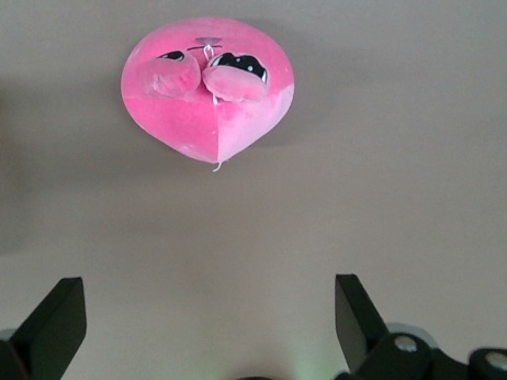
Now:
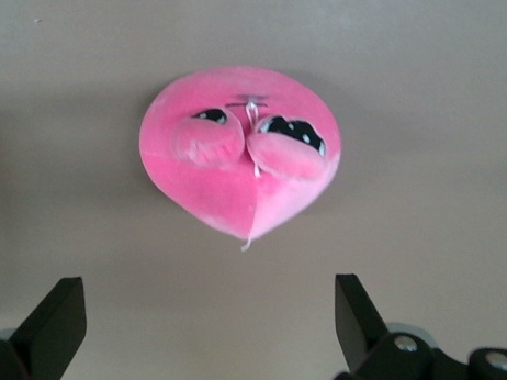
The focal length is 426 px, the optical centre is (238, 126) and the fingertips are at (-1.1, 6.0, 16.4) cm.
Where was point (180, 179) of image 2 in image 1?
[155, 114]
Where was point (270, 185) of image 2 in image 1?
[227, 111]
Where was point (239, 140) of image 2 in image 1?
[195, 73]
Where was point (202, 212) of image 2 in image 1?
[177, 142]
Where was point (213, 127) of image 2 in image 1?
[172, 64]
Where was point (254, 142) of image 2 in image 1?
[207, 74]
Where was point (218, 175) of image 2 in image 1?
[184, 107]
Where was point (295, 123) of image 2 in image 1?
[242, 57]
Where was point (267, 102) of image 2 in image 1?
[222, 44]
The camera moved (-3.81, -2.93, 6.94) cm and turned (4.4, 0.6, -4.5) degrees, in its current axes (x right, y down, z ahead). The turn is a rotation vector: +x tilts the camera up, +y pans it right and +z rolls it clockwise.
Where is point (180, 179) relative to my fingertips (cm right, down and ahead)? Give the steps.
In image 1: (155, 114)
Lens distortion: small
With the camera's turn undone = (155, 114) rotated by (-4.4, -0.6, 4.5) degrees = (150, 140)
Parallax in y = 140 - 179 = -39 px
Pixels from centre = 140 - 126 = 14 px
Depth = (focal length * move down - pixels from centre * move ahead) / parallax = (426 * (-2.93) - 14 * 6.94) / (-39) = (-1248.18 - 97.16) / (-39) = -1345.34 / (-39) = 34.5 cm
Right of the camera = (x - centre x) * depth / focal length = (180 - 238) * 34.5 / 426 = -4.7 cm
Down from the camera = (y - centre y) * depth / focal length = (179 - 126) * 34.5 / 426 = 4.3 cm
From the fingertips = (right, down, depth) - fingertips = (-4.7, 4.3, 34.5) - (-1.1, 6.0, 16.4) = (-3.6, -1.7, 18.1) cm
Between the fingers? no
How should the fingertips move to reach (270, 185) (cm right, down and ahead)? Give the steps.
In image 1: (227, 111)
Lens distortion: small
With the camera's turn undone = (227, 111) rotated by (-4.4, -0.6, 4.5) degrees = (222, 143)
Parallax in x = 222 - 270 = -48 px
Pixels from centre = 222 - 238 = -16 px
Depth = (focal length * move right - pixels from centre * move ahead) / parallax = (426 * (-3.81) - (-16) * 6.94) / (-48) = (-1623.06 - (-111.04)) / (-48) = -1512.02 / (-48) = 31.5 cm
Right of the camera = (x - centre x) * depth / focal length = (270 - 238) * 31.5 / 426 = 2.4 cm
Down from the camera = (y - centre y) * depth / focal length = (185 - 126) * 31.5 / 426 = 4.4 cm
From the fingertips = (right, down, depth) - fingertips = (2.4, 4.4, 31.5) - (-1.1, 6.0, 16.4) = (3.5, -1.6, 15.1) cm
Between the fingers? no
